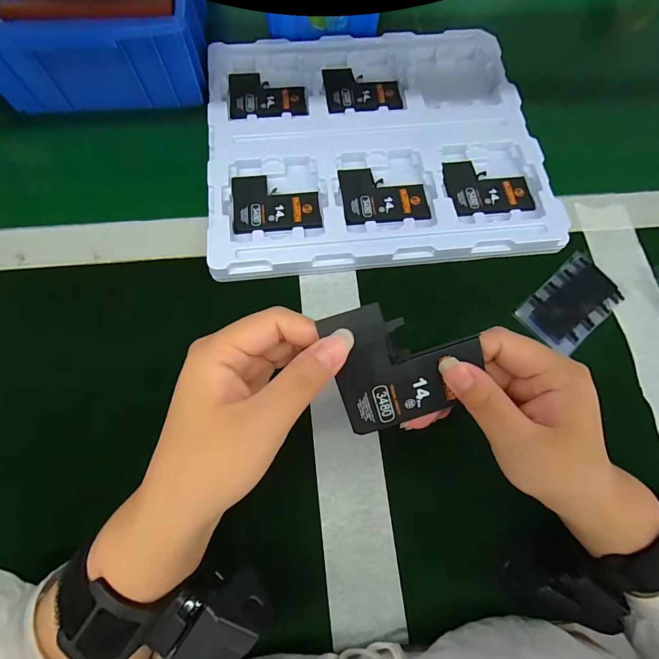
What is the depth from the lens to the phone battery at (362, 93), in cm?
38.3
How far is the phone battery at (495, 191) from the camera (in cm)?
33.9
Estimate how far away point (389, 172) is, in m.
0.34
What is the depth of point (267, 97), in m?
0.38
